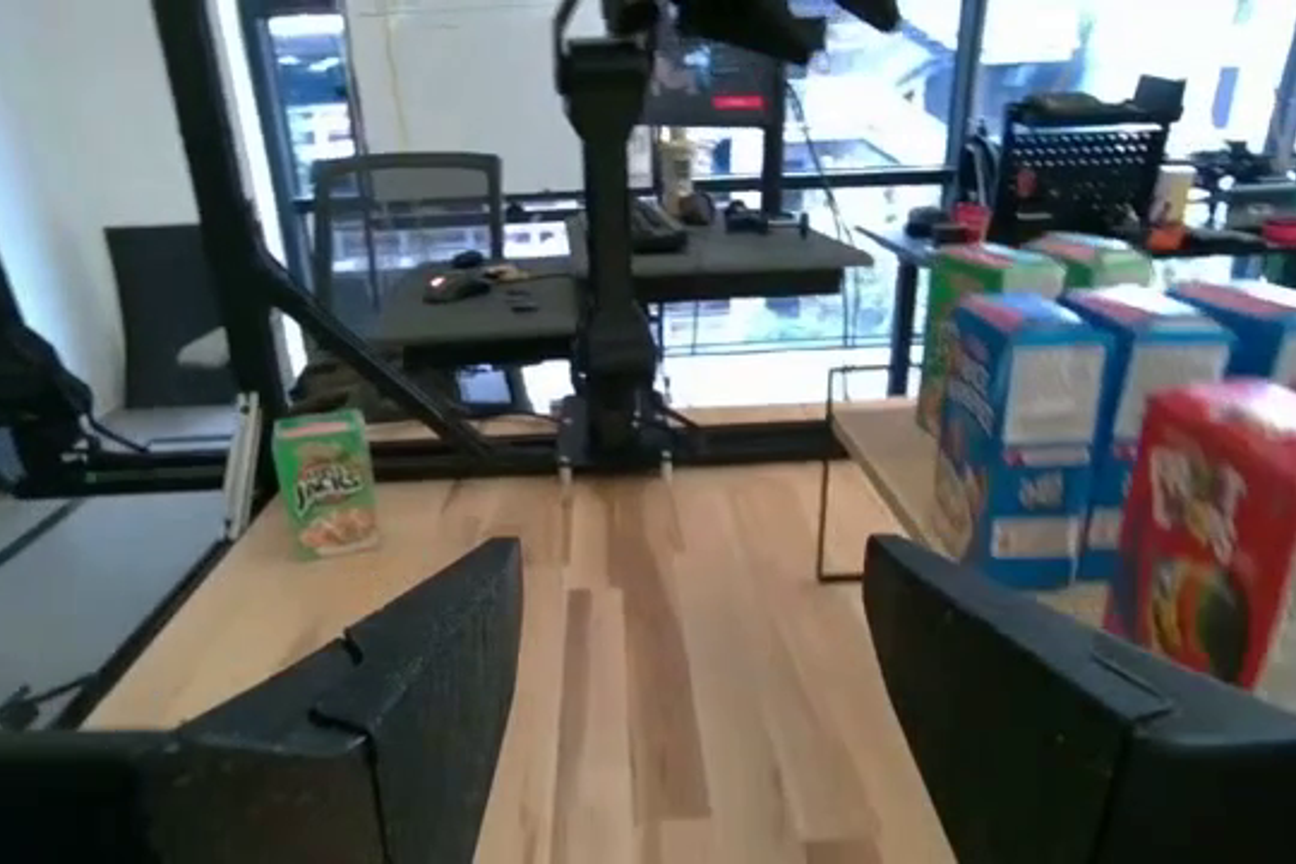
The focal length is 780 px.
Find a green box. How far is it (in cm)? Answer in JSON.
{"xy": [322, 464], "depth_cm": 66.4}
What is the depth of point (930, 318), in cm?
51.8
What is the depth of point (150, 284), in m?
3.524
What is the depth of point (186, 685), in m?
0.542
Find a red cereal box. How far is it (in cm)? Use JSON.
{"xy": [1246, 589], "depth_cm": 20.9}
